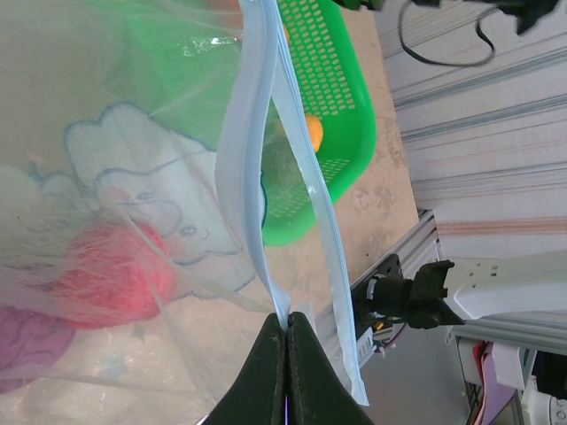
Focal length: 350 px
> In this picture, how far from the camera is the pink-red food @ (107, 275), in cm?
It's about 29.5 cm away.
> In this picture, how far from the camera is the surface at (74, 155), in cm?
It's about 28.9 cm away.
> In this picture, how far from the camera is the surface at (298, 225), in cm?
It's about 33.3 cm away.
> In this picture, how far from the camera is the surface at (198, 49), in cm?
It's about 37.4 cm away.
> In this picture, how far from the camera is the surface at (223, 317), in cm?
It's about 38.9 cm away.
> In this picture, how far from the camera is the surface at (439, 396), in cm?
It's about 75.0 cm away.
